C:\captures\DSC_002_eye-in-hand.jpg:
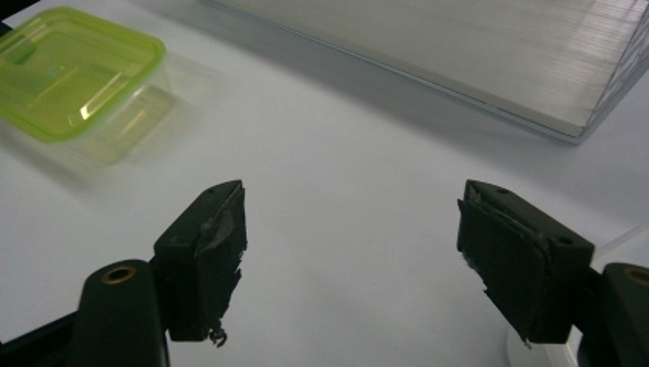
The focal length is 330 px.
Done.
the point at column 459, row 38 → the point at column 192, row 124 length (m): 0.23
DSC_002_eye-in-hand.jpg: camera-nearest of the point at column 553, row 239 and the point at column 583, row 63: point at column 553, row 239
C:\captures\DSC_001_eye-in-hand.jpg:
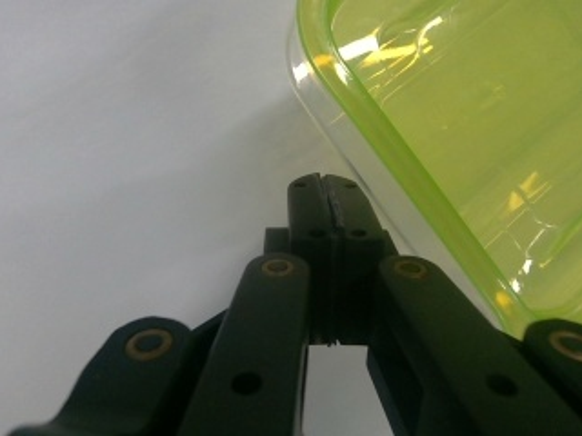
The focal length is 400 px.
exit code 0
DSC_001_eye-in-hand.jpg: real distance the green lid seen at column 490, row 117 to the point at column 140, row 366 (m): 0.16
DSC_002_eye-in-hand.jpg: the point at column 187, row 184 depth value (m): 0.24
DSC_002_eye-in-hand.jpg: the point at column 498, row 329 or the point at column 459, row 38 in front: point at column 498, row 329
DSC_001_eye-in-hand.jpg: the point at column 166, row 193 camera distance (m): 0.13
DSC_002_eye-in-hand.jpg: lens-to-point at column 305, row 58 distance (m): 0.30
